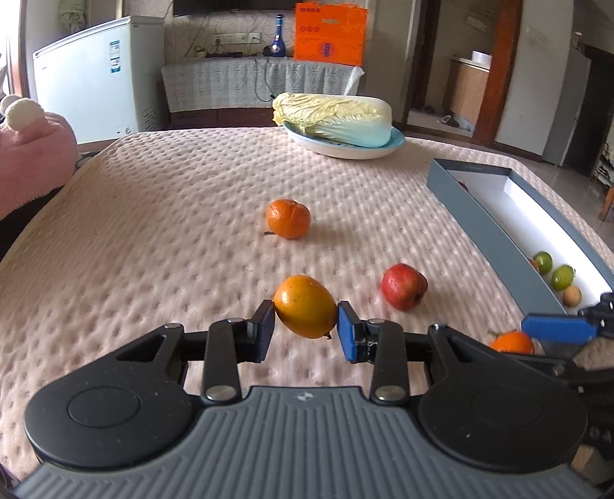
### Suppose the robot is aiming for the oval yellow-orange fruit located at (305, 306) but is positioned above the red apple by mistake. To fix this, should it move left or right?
left

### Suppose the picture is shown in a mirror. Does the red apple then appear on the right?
no

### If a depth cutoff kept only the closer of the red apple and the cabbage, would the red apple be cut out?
no

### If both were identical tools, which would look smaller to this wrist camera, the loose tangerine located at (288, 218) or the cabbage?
the cabbage

